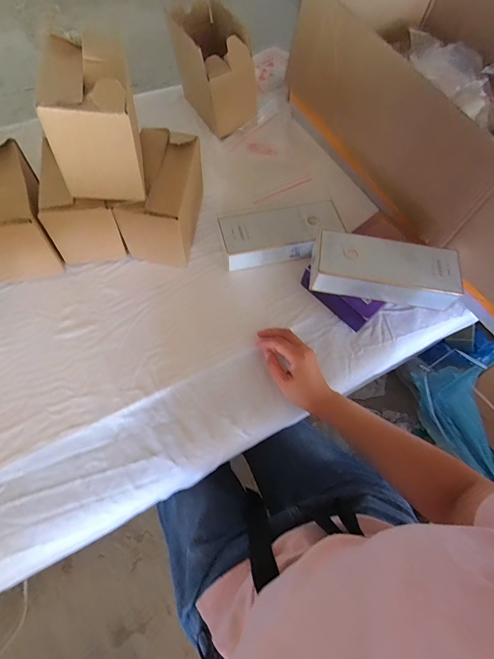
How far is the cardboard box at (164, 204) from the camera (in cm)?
56.9
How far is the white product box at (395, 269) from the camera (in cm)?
50.6
